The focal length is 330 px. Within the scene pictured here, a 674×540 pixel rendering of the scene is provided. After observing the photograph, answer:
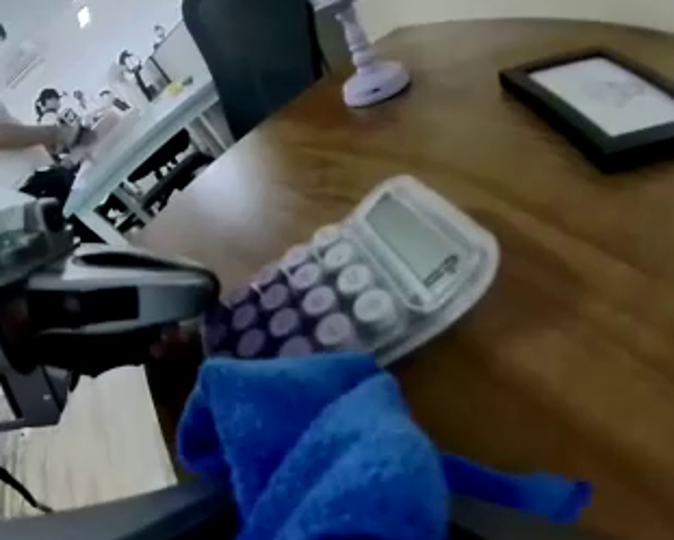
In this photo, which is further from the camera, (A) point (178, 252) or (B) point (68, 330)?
(A) point (178, 252)

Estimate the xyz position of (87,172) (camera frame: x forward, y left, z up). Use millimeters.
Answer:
(1161, 1057, 444)

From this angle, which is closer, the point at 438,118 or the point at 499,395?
the point at 499,395

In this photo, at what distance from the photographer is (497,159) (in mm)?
212

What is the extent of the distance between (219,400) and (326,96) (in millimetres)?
444

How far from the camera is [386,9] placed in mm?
524

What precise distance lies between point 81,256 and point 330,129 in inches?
10.87

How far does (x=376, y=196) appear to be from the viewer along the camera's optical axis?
186mm

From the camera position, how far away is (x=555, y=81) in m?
0.227

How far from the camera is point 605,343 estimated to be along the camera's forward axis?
0.117m

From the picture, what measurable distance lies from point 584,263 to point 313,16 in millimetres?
637

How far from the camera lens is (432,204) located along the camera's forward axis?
0.164 meters

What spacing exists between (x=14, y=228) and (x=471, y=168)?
299mm

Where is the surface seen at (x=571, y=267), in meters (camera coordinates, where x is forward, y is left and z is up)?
(0.144, -0.115, 0.003)

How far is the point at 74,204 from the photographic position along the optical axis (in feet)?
3.008

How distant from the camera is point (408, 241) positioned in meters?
0.159

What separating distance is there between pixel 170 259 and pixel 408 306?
0.507ft

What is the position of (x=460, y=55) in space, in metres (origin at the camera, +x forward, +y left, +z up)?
(0.349, -0.149, 0.257)

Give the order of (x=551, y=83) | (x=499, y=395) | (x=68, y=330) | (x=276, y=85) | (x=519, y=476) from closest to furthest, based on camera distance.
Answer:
1. (x=519, y=476)
2. (x=499, y=395)
3. (x=68, y=330)
4. (x=551, y=83)
5. (x=276, y=85)

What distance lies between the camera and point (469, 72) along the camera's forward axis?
0.311 metres

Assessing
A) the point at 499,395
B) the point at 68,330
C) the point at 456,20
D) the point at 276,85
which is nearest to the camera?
the point at 499,395

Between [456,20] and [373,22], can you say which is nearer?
[456,20]

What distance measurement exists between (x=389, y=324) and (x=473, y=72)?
0.311 m
